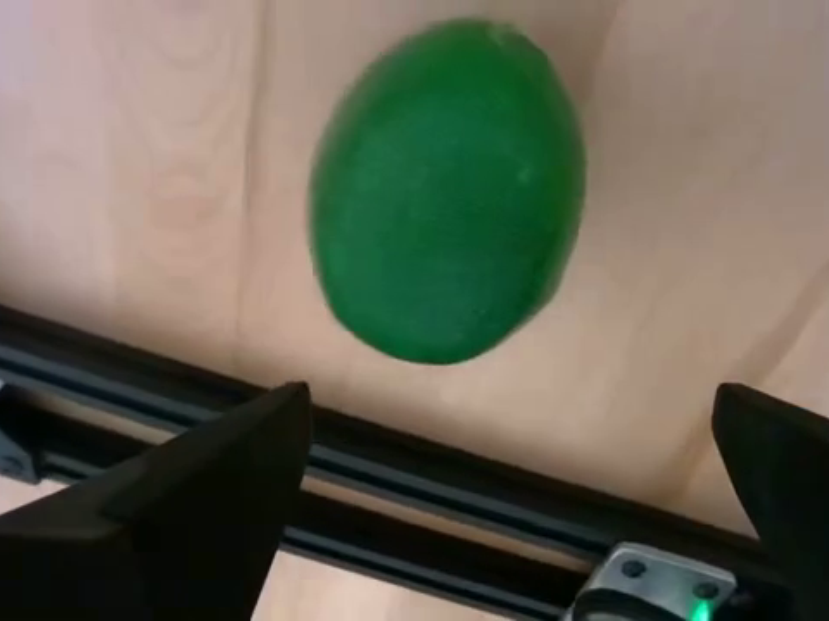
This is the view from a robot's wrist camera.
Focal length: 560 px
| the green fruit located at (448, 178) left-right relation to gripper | left |
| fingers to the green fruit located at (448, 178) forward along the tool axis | 0.018 m |
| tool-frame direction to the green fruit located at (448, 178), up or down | up |
